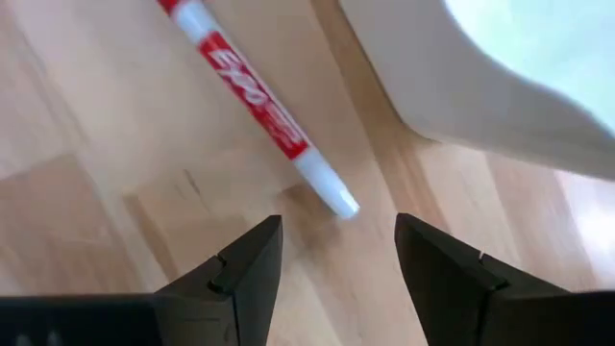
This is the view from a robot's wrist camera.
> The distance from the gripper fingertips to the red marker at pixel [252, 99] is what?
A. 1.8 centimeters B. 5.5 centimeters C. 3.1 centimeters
B
